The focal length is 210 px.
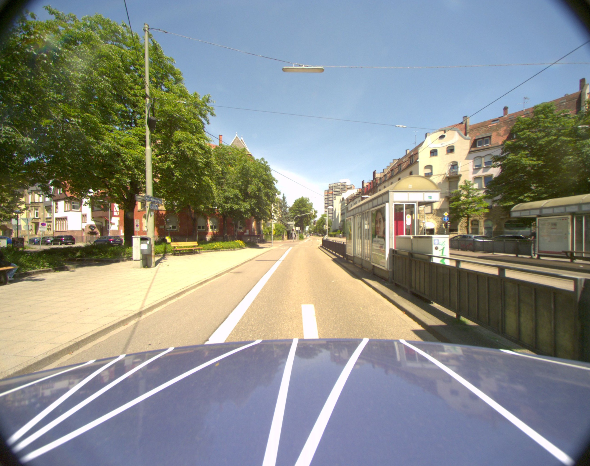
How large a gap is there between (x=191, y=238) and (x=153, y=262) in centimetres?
2761

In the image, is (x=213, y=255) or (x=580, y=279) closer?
(x=580, y=279)

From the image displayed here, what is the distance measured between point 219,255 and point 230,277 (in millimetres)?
7296

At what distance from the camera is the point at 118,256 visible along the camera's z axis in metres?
10.5

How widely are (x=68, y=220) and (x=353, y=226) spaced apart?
191 feet

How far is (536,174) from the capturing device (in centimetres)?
1865

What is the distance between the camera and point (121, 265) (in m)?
9.73

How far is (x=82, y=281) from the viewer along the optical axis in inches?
259

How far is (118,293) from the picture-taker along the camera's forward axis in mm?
5544

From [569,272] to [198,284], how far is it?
44.8 feet

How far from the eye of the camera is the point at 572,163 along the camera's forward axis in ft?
48.9

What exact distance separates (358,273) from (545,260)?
12.9 m

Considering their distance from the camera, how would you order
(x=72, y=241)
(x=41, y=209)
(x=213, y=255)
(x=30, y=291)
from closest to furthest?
(x=30, y=291), (x=213, y=255), (x=72, y=241), (x=41, y=209)

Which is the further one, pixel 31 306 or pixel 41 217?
pixel 41 217

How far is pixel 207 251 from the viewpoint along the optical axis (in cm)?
1597

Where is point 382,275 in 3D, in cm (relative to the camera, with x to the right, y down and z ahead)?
(256, 120, 618)

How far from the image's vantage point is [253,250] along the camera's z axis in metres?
20.3

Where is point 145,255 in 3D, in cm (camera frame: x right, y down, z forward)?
(-597, 78, 820)

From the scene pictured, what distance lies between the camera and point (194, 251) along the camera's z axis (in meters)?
14.9

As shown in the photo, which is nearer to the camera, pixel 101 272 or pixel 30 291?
pixel 30 291

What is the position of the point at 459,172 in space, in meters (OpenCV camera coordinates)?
(27.91, -10.74, 35.52)

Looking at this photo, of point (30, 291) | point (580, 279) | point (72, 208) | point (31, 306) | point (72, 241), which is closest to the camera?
point (31, 306)

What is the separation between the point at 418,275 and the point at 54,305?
26.0ft
